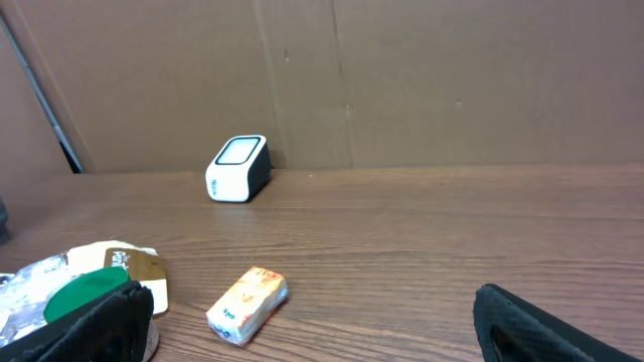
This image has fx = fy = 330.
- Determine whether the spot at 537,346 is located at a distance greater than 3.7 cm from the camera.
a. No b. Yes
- b
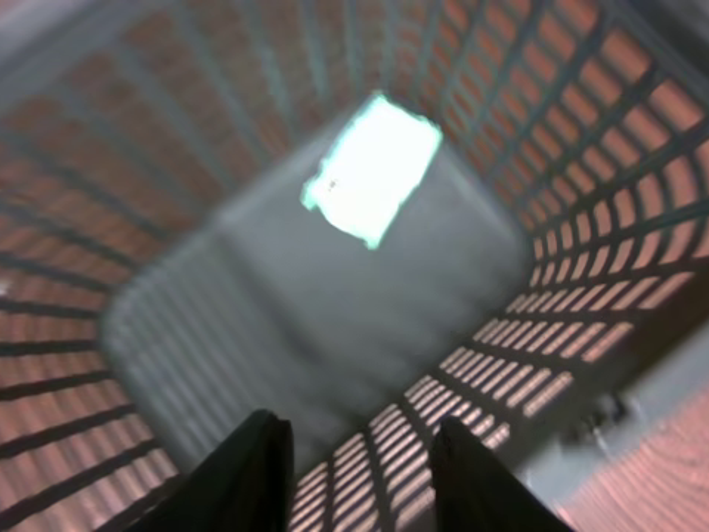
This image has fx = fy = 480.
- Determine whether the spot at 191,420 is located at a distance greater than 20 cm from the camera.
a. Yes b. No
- a
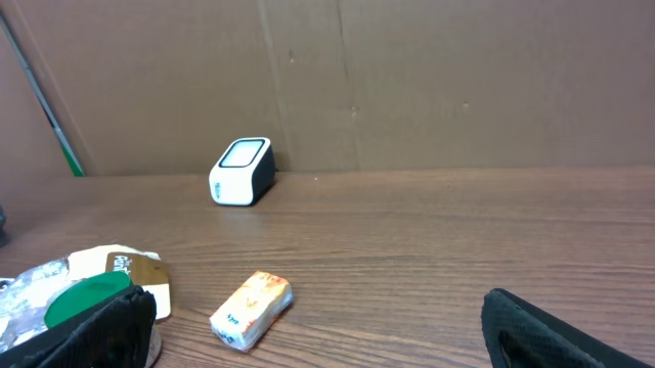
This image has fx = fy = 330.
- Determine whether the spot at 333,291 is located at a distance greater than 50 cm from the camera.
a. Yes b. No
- b
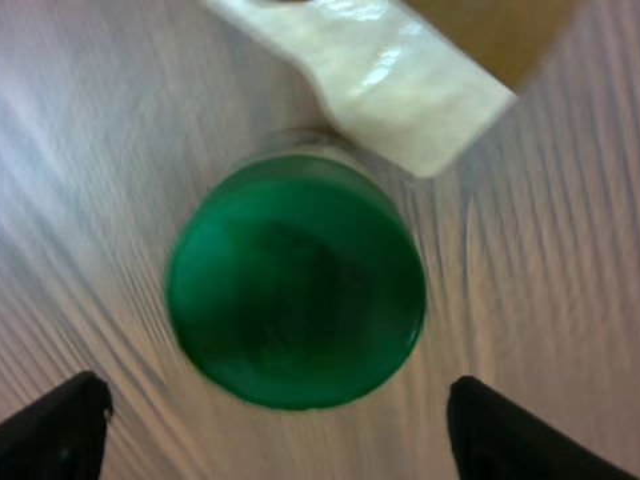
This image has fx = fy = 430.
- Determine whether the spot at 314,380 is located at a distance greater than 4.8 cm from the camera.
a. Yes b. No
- a
